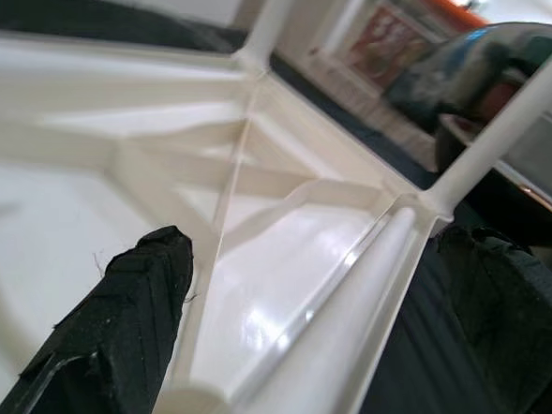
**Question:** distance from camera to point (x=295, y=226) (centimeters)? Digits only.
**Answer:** 29.8

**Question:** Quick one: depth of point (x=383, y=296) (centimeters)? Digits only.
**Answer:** 27.2

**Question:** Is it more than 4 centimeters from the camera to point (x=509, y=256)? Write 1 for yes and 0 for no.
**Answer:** 1

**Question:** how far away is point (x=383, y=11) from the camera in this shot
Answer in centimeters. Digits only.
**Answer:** 98.6

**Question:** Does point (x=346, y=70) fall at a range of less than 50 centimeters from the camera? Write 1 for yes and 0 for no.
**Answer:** 0

